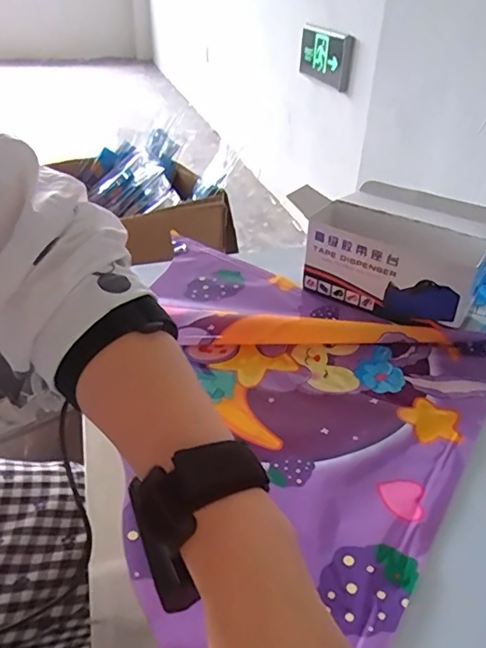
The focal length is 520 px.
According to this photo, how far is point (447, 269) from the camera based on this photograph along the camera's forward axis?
1.890 feet

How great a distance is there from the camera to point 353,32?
55.81 inches

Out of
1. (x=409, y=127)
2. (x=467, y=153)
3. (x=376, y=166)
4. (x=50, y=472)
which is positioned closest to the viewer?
(x=50, y=472)

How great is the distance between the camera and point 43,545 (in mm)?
420

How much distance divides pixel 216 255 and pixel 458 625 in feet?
1.850

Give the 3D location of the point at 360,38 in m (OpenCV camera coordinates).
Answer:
(0.310, -0.750, 1.366)

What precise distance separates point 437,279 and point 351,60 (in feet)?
3.751

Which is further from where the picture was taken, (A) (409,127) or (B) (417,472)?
(A) (409,127)

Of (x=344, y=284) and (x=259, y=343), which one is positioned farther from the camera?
(x=344, y=284)

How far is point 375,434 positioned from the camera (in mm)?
504

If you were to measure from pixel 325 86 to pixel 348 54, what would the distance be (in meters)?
0.213

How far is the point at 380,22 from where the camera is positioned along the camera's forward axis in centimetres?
123.0

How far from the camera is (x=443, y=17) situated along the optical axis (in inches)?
40.23

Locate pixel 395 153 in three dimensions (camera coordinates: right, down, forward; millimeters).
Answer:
(372, -416, 1270)

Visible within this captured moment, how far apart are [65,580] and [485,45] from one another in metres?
0.990

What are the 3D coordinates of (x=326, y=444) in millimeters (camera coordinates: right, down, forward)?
(80, 115, 497)

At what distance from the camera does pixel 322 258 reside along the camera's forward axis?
0.671m

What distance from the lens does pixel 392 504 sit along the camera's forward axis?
0.437 m

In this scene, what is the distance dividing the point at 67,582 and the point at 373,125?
1280 mm

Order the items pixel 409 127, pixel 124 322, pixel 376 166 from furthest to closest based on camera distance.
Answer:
1. pixel 376 166
2. pixel 409 127
3. pixel 124 322

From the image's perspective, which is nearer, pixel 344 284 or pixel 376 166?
pixel 344 284

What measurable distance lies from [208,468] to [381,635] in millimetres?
209

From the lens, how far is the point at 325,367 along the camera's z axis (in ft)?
1.909
